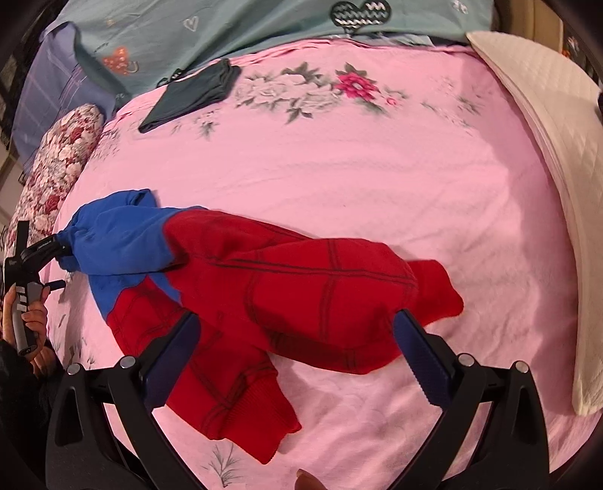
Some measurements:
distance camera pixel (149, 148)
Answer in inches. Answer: 14.5 inches
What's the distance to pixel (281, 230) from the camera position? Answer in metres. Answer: 0.175 metres
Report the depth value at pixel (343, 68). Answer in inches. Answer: 12.5 inches
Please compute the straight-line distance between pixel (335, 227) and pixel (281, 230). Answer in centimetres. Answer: 5.4 centimetres
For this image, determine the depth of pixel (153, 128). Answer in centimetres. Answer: 41.0 centimetres
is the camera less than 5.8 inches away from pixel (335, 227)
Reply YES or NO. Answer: NO
